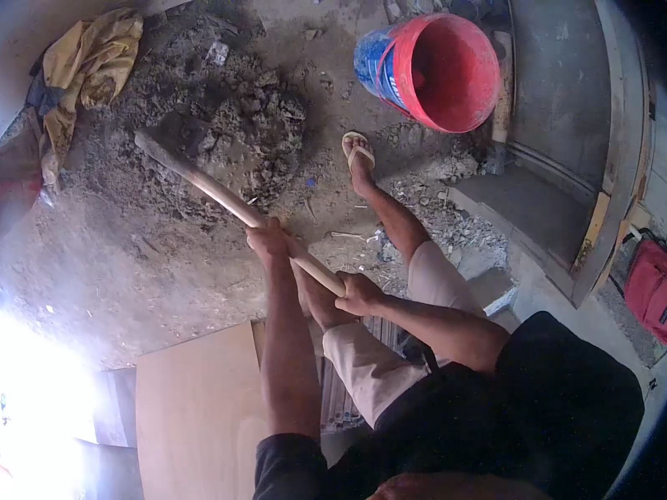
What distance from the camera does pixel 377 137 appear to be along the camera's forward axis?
88.3 centimetres

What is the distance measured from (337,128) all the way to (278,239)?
0.539 metres

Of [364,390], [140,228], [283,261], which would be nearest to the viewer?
[283,261]

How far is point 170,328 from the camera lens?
1124 millimetres

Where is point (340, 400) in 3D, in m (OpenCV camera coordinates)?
(0.060, 0.801, 1.206)

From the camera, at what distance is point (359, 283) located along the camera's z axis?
1.795ft

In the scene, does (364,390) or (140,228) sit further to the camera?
(140,228)

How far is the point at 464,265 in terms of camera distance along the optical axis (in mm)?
1546

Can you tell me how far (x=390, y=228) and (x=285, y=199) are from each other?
1.376 feet

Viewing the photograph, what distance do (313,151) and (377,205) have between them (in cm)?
30.1

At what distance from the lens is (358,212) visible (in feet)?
3.599

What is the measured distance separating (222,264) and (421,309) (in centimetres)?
84.9

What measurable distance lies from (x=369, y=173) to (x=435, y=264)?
43.3 cm

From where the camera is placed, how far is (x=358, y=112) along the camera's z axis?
0.800 meters

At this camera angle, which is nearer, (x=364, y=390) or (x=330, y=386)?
(x=364, y=390)

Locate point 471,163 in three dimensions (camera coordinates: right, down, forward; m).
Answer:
(0.650, -0.388, 1.019)

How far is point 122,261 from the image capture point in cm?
83.7

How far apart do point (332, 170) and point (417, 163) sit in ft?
1.219

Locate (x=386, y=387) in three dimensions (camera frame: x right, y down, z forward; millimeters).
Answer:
(139, 340, 566)

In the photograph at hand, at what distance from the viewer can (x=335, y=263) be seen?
123.8 centimetres

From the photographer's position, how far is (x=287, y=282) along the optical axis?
0.449 meters

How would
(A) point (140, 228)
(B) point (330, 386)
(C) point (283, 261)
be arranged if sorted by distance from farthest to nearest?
(B) point (330, 386) > (A) point (140, 228) > (C) point (283, 261)
